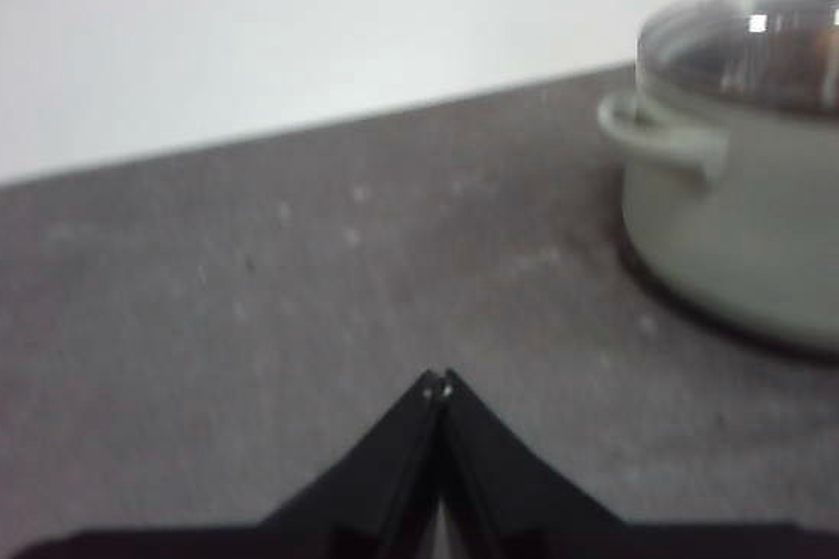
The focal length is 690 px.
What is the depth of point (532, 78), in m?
0.787
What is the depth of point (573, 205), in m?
0.517
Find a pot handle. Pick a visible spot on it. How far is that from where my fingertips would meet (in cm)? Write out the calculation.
Where the fingertips would meet: pixel (437, 393), depth: about 13.3 cm
Pot handle: pixel (686, 148), depth: about 31.1 cm
Forward = object depth - fingertip depth = 31.1 - 13.3 = 17.8 cm
Right of the fingertips: about 11.2 cm
Down from the fingertips: about -7.5 cm
Distance = sqrt(forward^2 + right^2 + down^2) = sqrt(17.8^2 + 11.2^2 + (-7.5)^2) = 22.3 cm
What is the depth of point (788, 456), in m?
0.303
